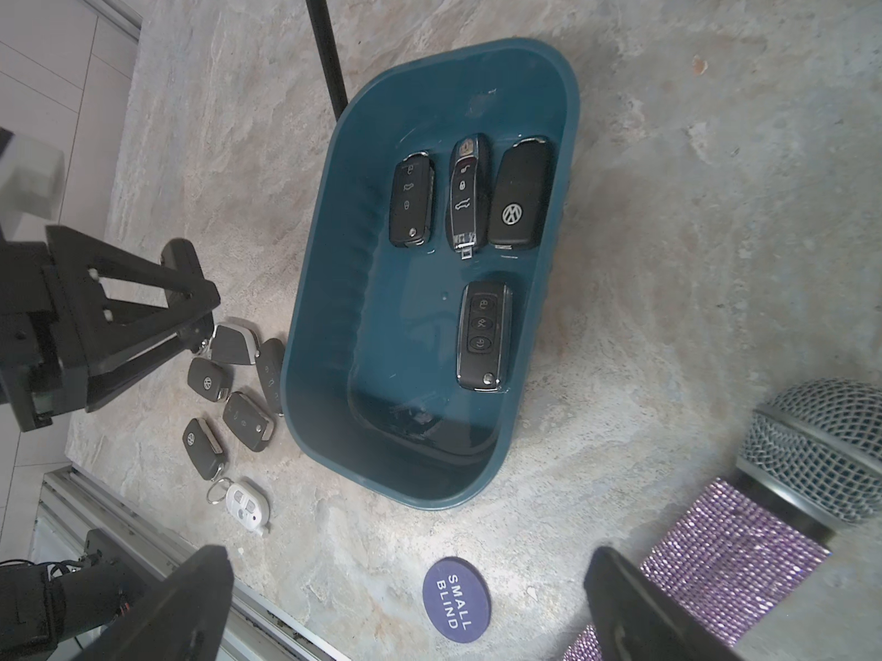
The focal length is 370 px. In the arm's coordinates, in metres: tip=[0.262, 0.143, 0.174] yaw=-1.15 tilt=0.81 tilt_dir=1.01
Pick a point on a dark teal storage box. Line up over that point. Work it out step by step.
Dark teal storage box: pixel (381, 414)
Where the gripper would land: (541, 476)
Error right in the image ≈ -0.118 m
Error up in the image ≈ 0.037 m
Image right, in the arm's axes = (cos(yaw), sin(yaw)) = (cos(-1.15), sin(-1.15)) = (0.408, -0.913)
Image up, in the arm's axes = (-sin(yaw), cos(yaw)) = (0.913, 0.408)
Move = error right · image right + error up · image up = -0.118 · (0.408, -0.913) + 0.037 · (0.913, 0.408) = (-0.014, 0.123) m
New position = tip + move = (0.262, 0.143) + (-0.014, 0.123) = (0.248, 0.266) m
Length of the move = √((-0.014)² + 0.123²) = 0.124 m
Already lined up (within 0.02 m)? 0.124 ≥ 0.02, so no
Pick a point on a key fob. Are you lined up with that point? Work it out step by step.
Key fob: pixel (525, 175)
Where the gripper would land: (541, 476)
Error right in the image ≈ 0.006 m, after correcting for the viewing angle (in raw pixels, the point is left of the landing spot)
Error up in the image ≈ 0.177 m
Image right, in the arm's axes = (cos(yaw), sin(yaw)) = (cos(-1.15), sin(-1.15)) = (0.408, -0.913)
Image up, in the arm's axes = (-sin(yaw), cos(yaw)) = (0.913, 0.408)
Move = error right · image right + error up · image up = 0.006 · (0.408, -0.913) + 0.177 · (0.913, 0.408) = (0.164, 0.067) m
New position = tip + move = (0.262, 0.143) + (0.164, 0.067) = (0.426, 0.210) m
Length of the move = √(0.164² + 0.067²) = 0.177 m
Lined up (within 0.02 m)? 0.177 ≥ 0.02, so no
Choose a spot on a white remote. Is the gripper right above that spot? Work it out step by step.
White remote: pixel (245, 503)
Where the gripper would land: (541, 476)
Error right in the image ≈ -0.275 m
Error up in the image ≈ -0.042 m
Image right, in the arm's axes = (cos(yaw), sin(yaw)) = (cos(-1.15), sin(-1.15)) = (0.408, -0.913)
Image up, in the arm's axes = (-sin(yaw), cos(yaw)) = (0.913, 0.408)
Move = error right · image right + error up · image up = -0.275 · (0.408, -0.913) + (-0.042) · (0.913, 0.408) = (-0.151, 0.234) m
New position = tip + move = (0.262, 0.143) + (-0.151, 0.234) = (0.111, 0.377) m
Length of the move = √((-0.151)² + 0.234²) = 0.278 m
Lined up (within 0.02 m)? 0.278 ≥ 0.02, so no
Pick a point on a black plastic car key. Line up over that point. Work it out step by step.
Black plastic car key: pixel (414, 173)
Where the gripper would land: (541, 476)
Error right in the image ≈ -0.076 m
Error up in the image ≈ 0.206 m
Image right, in the arm's axes = (cos(yaw), sin(yaw)) = (cos(-1.15), sin(-1.15)) = (0.408, -0.913)
Image up, in the arm's axes = (-sin(yaw), cos(yaw)) = (0.913, 0.408)
Move = error right · image right + error up · image up = -0.076 · (0.408, -0.913) + 0.206 · (0.913, 0.408) = (0.157, 0.153) m
New position = tip + move = (0.262, 0.143) + (0.157, 0.153) = (0.419, 0.296) m
Length of the move = √(0.157² + 0.153²) = 0.219 m
Already lined up (within 0.02 m)? 0.219 ≥ 0.02, so no
